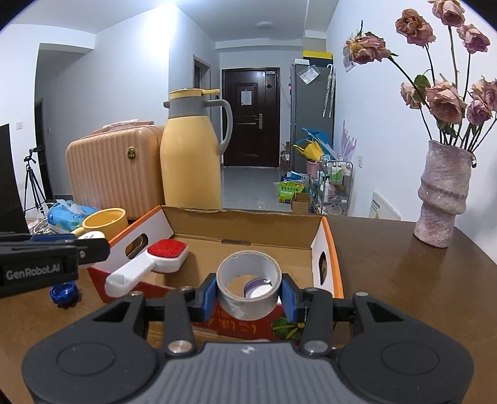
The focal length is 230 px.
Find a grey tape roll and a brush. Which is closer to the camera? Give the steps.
Grey tape roll: at (248, 306), depth ≈ 12.1 cm
Brush: at (155, 257), depth ≈ 28.9 cm
Compare the depths: 12.1 < 28.9
Answer: grey tape roll
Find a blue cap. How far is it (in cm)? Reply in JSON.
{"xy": [64, 292], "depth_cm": 27.1}
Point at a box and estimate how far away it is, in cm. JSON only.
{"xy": [242, 214], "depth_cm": 43.1}
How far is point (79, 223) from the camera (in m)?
0.424
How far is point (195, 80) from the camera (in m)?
3.158
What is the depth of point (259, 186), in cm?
354.6
